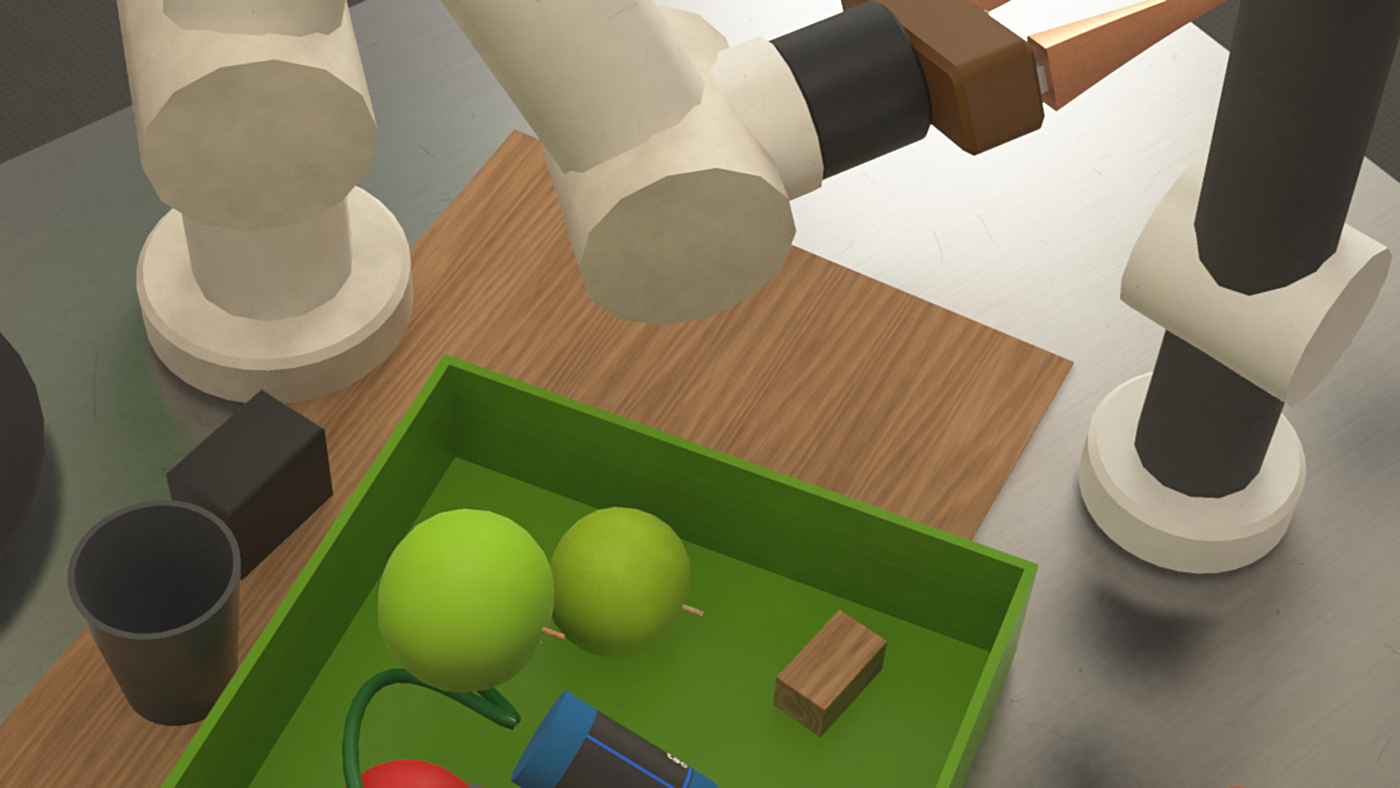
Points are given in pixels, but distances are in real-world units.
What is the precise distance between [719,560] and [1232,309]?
0.912ft

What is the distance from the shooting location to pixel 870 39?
114.3cm

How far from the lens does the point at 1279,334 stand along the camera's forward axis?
3.340ft

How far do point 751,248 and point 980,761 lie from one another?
0.267 m

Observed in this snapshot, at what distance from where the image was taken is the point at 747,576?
113.6 centimetres

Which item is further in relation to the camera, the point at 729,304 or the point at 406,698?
the point at 729,304

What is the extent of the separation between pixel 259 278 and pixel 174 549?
16.3 centimetres

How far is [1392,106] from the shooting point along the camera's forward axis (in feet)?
8.156

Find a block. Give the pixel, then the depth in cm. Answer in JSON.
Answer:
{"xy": [829, 673], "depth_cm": 107.3}

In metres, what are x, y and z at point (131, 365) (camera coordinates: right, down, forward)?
(-0.295, -0.015, 1.211)

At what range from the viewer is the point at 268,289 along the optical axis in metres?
1.167

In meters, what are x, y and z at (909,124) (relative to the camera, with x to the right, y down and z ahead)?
(0.104, -0.133, 1.155)

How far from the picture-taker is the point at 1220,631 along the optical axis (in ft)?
3.714

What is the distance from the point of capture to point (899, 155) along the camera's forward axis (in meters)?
1.332

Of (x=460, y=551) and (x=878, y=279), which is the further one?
(x=878, y=279)

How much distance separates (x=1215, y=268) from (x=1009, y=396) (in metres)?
0.212

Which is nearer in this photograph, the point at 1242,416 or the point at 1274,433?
the point at 1242,416

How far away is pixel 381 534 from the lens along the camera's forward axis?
110.8cm
